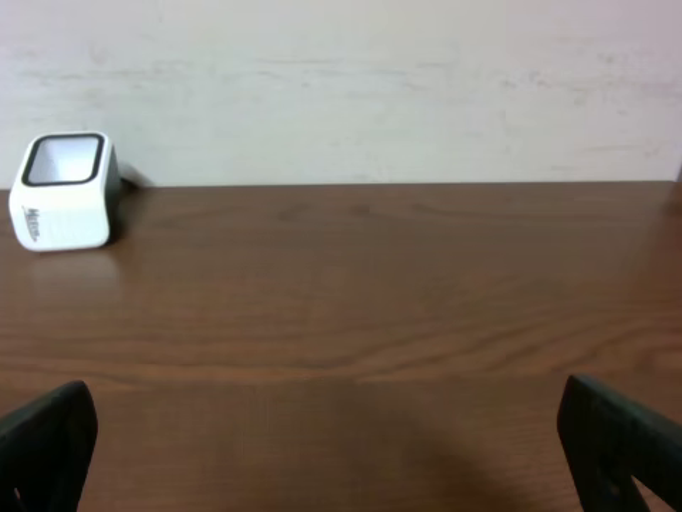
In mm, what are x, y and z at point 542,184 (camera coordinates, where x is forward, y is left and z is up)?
(622, -266, 95)

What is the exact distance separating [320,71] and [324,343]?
13.24 inches

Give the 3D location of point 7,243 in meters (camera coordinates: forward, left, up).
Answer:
(0.456, 0.344, 0.013)

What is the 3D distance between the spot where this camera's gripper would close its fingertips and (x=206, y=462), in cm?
19.7

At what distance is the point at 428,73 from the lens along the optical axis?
54.6cm

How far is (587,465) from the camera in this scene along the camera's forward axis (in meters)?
0.089

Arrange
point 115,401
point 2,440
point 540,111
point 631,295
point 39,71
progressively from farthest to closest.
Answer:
point 540,111, point 39,71, point 631,295, point 115,401, point 2,440

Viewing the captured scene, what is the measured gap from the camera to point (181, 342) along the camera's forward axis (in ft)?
1.122

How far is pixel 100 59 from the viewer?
502 mm

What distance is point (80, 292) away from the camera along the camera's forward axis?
390 mm

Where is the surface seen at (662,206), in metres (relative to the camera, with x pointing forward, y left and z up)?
(0.571, -0.388, 0.059)

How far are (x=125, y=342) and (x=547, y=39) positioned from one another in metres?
0.548

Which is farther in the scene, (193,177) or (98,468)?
(193,177)

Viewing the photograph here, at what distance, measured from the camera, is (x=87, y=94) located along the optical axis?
51.9 centimetres

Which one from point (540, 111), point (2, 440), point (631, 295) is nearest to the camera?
point (2, 440)

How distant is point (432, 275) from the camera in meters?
0.430

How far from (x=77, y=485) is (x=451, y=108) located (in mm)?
564

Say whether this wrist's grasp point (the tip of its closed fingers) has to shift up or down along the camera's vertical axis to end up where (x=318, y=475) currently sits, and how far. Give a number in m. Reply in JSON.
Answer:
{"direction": "down", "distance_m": 0.088}

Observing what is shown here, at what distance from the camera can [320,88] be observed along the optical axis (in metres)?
0.542

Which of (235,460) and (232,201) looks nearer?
(235,460)

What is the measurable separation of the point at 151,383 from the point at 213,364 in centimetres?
4.3

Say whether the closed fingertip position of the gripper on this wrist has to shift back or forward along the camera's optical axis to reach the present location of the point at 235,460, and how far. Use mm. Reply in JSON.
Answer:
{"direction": "forward", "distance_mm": 166}

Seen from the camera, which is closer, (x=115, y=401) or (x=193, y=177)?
(x=115, y=401)

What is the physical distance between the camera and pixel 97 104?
0.526 metres

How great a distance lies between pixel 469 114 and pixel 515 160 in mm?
91

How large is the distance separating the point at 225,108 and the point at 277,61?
83mm

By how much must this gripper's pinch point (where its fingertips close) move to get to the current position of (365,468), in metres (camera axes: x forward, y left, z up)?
(0.166, -0.018, -0.085)
